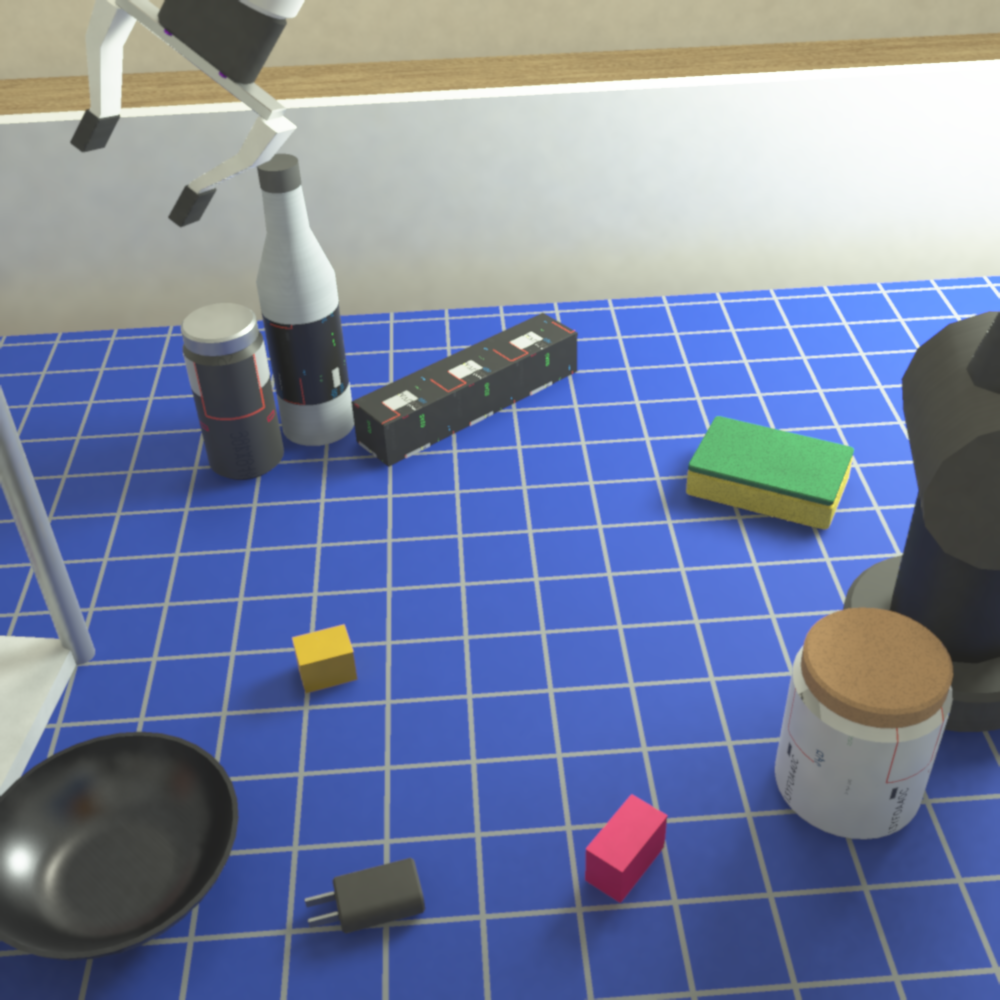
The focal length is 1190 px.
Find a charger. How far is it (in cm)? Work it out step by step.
Pixel: (372, 896)
Edge pixels: (356, 871), (370, 926)
Size in pixels = sqrt((370 - 356)^2 + (926 - 871)^2) = 57 px
Actual size: about 3.0 cm
Distance from the camera = focal length * actual size / size in pixels = 1190 * 3.0 / 57 = 62.6 cm
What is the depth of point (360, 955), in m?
0.63
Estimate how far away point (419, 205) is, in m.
1.14
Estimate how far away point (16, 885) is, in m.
0.65
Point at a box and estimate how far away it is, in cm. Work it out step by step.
Pixel: (464, 388)
Edge pixels: (356, 441), (575, 331)
Size in pixels = sqrt((575 - 356)^2 + (441 - 331)^2) = 245 px
Actual size: about 21.1 cm
Distance from the camera = focal length * actual size / size in pixels = 1190 * 21.1 / 245 = 102.5 cm
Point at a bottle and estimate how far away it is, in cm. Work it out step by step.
Pixel: (301, 314)
Edge pixels: (260, 305), (336, 294)
Size in pixels = sqrt((336 - 260)^2 + (305 - 294)^2) = 77 px
Actual size: about 5.8 cm
Distance from the camera = focal length * actual size / size in pixels = 1190 * 5.8 / 77 = 89.6 cm
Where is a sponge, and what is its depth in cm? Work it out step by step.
Pixel: (770, 471)
Edge pixels: (695, 452), (843, 489)
Size in pixels = sqrt((843 - 695)^2 + (489 - 452)^2) = 153 px
Actual size: about 11.1 cm
Distance from the camera = focal length * actual size / size in pixels = 1190 * 11.1 / 153 = 86.3 cm
